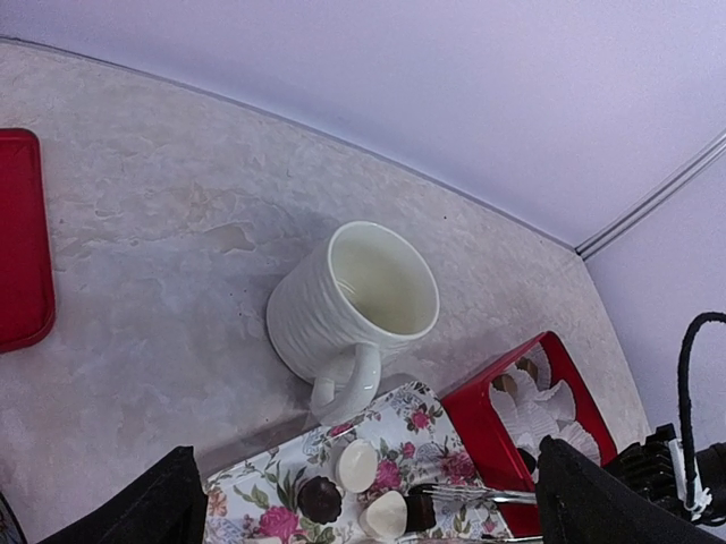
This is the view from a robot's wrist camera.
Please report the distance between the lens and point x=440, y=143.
55.4 cm

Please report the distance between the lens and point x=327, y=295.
23.1 cm

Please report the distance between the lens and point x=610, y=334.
69.6 cm

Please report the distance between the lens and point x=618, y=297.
79.7 cm

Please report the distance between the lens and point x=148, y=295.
24.0 cm

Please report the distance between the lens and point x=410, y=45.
41.5 cm

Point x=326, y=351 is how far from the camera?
24.5 cm

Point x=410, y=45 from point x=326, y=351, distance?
36.5 cm

